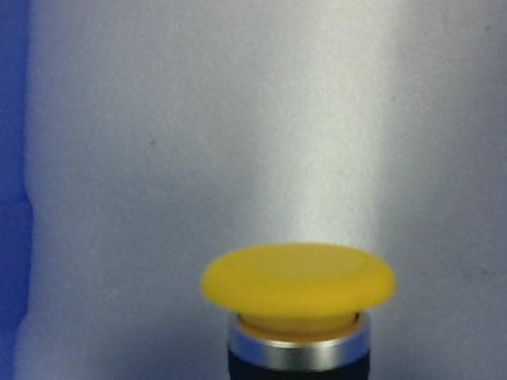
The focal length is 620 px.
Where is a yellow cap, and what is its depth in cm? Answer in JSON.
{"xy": [302, 288], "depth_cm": 13.5}
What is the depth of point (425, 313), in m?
0.187
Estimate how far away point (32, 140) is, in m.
0.185
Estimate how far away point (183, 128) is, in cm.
18.3
